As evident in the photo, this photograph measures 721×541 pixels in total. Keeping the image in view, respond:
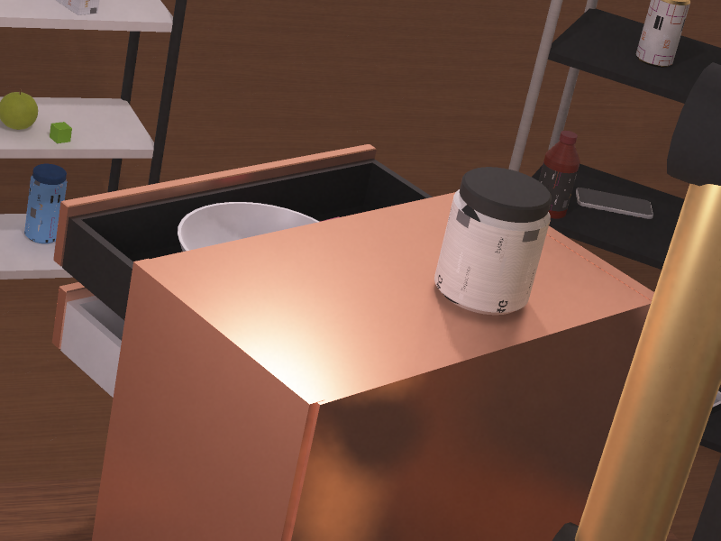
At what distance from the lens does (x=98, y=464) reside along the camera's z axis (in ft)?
9.350

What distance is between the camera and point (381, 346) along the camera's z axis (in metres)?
1.451

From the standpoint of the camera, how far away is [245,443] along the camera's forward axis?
1.424 m

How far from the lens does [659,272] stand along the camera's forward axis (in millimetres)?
3857

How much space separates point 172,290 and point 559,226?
5.942 ft

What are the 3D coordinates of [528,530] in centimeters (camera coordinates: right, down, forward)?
(15.6, 24.1, 166.1)

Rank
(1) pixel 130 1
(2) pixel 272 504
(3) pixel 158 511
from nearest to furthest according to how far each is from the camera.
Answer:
1. (2) pixel 272 504
2. (3) pixel 158 511
3. (1) pixel 130 1

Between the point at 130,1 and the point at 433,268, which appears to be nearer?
the point at 433,268

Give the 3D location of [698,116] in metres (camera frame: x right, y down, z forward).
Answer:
(0.242, -0.110, 1.280)

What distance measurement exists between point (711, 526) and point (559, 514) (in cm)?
51.9

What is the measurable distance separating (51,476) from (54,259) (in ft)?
4.034

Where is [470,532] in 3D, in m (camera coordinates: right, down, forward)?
(0.097, 0.233, 1.592)

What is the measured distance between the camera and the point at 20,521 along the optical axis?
1.710 m

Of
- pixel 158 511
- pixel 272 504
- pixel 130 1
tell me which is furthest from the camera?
pixel 130 1

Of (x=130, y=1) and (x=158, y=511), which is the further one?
(x=130, y=1)

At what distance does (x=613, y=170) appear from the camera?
4.301 meters

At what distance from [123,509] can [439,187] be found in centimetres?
251.1

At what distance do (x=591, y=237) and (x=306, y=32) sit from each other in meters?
1.737

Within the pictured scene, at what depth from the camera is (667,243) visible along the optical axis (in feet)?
10.574

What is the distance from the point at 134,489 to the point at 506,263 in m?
0.378

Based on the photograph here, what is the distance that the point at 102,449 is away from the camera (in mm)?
2889

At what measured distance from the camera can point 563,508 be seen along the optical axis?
5.527ft

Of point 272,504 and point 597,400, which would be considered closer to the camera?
point 272,504
